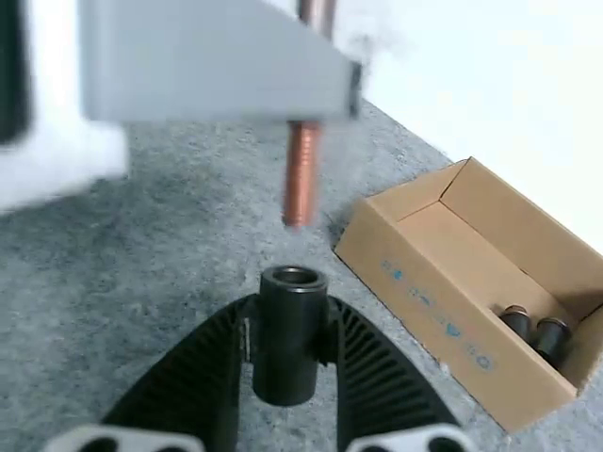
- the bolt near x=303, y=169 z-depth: 11.4 centimeters
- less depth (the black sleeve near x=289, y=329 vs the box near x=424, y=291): the black sleeve
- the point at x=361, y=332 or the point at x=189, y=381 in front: the point at x=189, y=381
